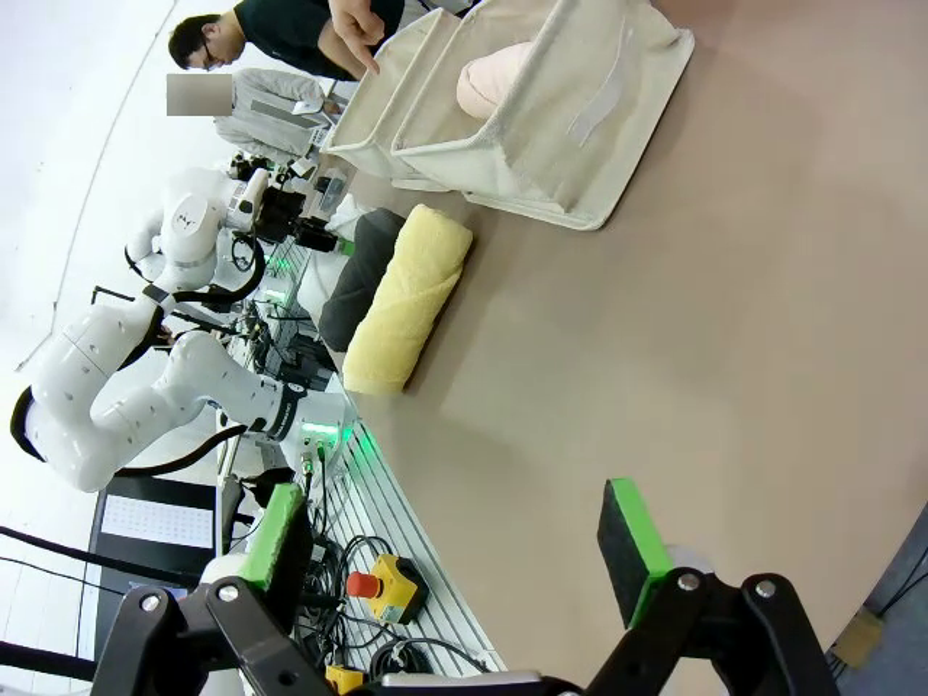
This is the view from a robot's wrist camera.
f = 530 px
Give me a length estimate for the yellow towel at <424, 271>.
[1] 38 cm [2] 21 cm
2
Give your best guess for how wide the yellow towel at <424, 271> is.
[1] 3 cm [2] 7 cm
2
